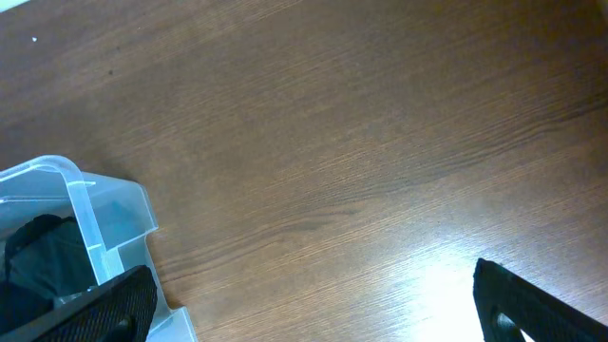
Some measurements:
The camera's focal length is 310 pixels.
Along the approach direction, how far is the container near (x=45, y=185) past the fingertips? (Unit: millimeters) Format: JSON
Answer:
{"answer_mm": 186}
Tell me which way, left or right, the TCP should go for the container. Format: JSON
Answer:
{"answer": "left"}
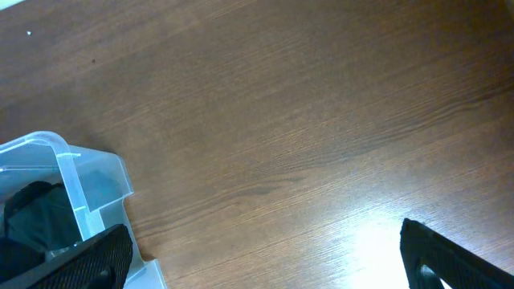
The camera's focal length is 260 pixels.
Along the approach direction, how far is the container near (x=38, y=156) past the fingertips? (Unit: millimeters) Format: JSON
Answer:
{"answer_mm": 188}
Tell me which way, left or right, the TCP should go for the container. Format: JSON
Answer:
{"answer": "left"}
